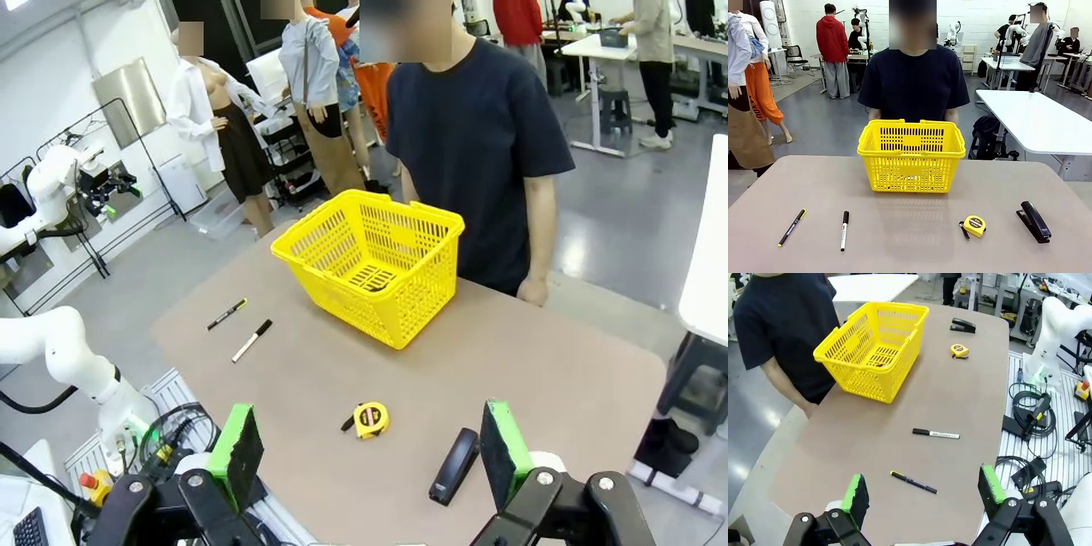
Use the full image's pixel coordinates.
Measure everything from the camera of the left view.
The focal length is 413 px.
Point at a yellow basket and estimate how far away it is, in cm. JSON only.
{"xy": [372, 264], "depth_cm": 103.0}
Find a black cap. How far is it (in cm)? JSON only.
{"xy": [265, 327], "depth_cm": 97.4}
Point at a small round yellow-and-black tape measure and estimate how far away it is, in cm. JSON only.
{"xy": [367, 417], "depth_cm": 68.5}
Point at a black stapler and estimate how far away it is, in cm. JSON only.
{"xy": [455, 465], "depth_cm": 55.0}
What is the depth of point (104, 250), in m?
3.855
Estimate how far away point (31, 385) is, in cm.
264.0
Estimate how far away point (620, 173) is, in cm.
265.4
